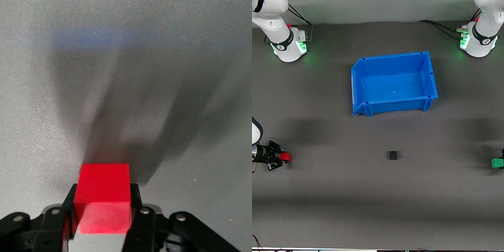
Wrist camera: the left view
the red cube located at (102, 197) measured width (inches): 1.4
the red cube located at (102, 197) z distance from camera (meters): 0.126
